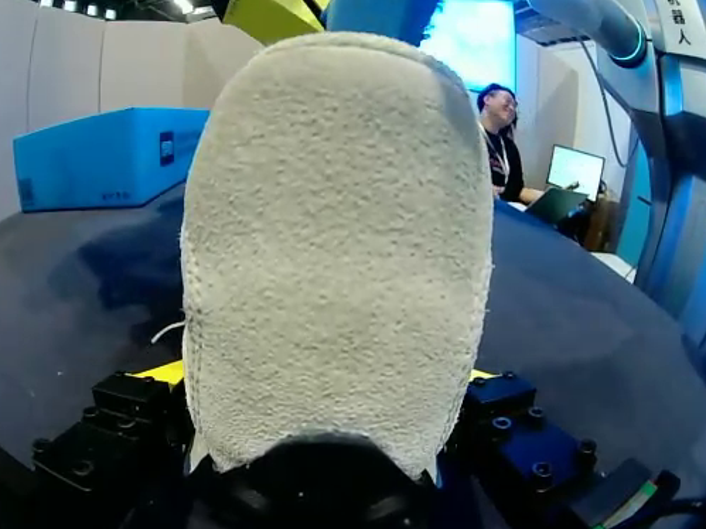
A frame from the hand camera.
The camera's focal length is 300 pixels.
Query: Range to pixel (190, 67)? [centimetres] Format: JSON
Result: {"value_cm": 189.1}
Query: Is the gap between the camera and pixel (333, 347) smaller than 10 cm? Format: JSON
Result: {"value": true}
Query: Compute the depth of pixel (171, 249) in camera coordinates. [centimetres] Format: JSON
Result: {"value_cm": 23.5}
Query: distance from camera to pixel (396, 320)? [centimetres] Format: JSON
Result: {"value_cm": 5.4}
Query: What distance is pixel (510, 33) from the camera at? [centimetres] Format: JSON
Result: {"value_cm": 119.0}
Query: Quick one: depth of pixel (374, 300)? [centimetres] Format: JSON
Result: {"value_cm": 5.2}
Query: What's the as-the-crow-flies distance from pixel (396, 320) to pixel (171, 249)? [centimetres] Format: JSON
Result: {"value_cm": 25.1}
